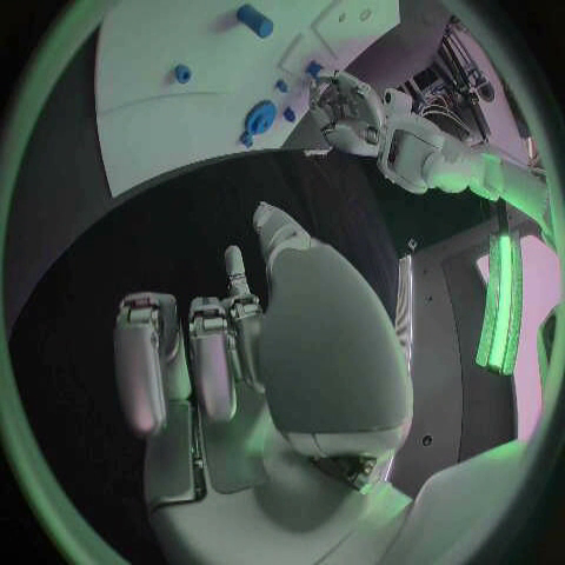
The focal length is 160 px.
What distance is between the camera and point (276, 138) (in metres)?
0.32

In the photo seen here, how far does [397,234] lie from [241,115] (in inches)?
110.54

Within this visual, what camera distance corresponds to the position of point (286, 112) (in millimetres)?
246

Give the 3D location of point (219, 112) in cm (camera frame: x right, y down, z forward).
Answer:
(-8.1, -18.9, 16.4)

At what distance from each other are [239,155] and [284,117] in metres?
0.12

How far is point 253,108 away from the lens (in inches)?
7.71

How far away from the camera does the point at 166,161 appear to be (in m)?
0.17

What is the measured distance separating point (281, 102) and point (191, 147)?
17.3 centimetres

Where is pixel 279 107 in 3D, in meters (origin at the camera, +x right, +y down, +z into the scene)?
(0.003, -0.260, 0.229)

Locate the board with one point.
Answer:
[153,106]

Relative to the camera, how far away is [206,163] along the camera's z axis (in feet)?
0.79

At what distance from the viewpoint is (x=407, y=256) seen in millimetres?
2069

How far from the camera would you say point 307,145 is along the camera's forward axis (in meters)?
0.46

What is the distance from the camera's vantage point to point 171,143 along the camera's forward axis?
0.15 meters

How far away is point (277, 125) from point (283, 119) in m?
0.02
